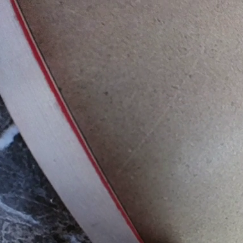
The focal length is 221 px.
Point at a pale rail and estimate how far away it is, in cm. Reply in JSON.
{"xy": [41, 126], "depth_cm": 6.4}
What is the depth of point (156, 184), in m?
0.084
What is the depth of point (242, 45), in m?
0.071
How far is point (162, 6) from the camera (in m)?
0.065
